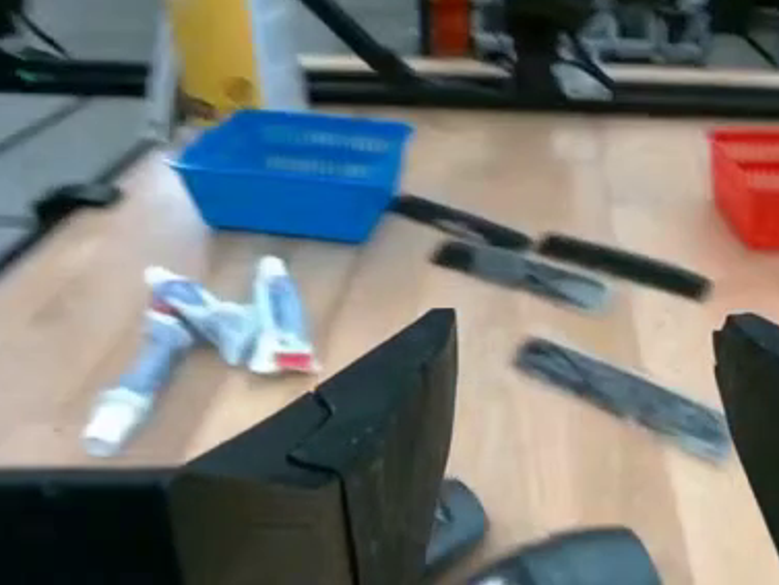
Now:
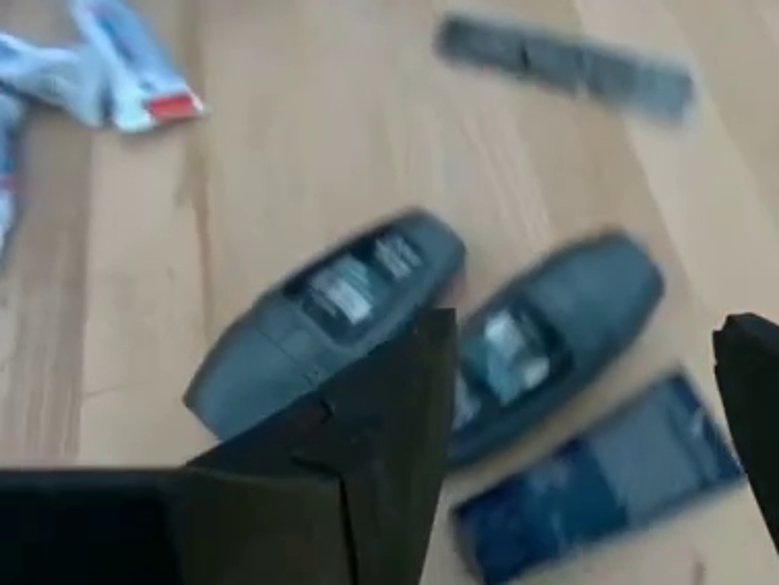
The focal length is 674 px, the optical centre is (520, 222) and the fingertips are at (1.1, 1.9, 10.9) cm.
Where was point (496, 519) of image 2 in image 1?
out of view
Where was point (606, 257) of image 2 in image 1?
[612, 555]
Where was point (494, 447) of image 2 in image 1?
out of view
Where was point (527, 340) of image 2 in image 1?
out of view
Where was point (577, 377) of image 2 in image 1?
out of view
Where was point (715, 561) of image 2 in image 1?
out of view
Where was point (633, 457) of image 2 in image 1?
out of view
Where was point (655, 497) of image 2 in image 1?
out of view
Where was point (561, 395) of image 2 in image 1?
out of view
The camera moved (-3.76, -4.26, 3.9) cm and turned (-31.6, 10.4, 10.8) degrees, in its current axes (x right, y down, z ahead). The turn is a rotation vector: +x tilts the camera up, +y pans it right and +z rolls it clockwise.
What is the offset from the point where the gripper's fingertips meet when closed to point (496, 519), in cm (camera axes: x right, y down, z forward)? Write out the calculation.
Same point in image 1: out of view, so can't triangulate
Depth by eye ≈ 21.4 cm
Right of the camera = (x - centre x) × depth / focal length = (496 - 520) × 21.4 / 674 = -0.8 cm
Down from the camera = (y - centre y) × depth / focal length = (519 - 222) × 21.4 / 674 = 9.4 cm
From the fingertips = (right, down, depth) - fingertips = (-0.8, 9.4, 21.4) - (1.1, 1.9, 10.9) = (-1.9, 7.5, 10.5) cm
Between the fingers? no
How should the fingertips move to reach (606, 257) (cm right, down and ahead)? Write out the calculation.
Same point in image 1: (612, 555)
Lens distortion: small
With the camera's turn undone = (612, 555) rotated by (31.6, -10.4, -10.8) degrees = (505, 150)
Parallax in y = 150 - 257 = -107 px
Pixels from centre = 150 - 222 = -72 px
Depth = (focal length × move down - pixels from centre × move ahead) / parallax = (674 × (-4.26) - (-72) × 3.9) / (-107) = (-2871.24 - (-280.8)) / (-107) = -2590.44 / (-107) = 24.2 cm
Right of the camera = (x - centre x) × depth / focal length = (606 - 520) × 24.2 / 674 = 3.1 cm
Down from the camera = (y - centre y) × depth / focal length = (257 - 222) × 24.2 / 674 = 1.3 cm
From the fingertips = (right, down, depth) - fingertips = (3.1, 1.3, 24.2) - (1.1, 1.9, 10.9) = (2.0, -0.6, 13.3) cm
Between the fingers? no
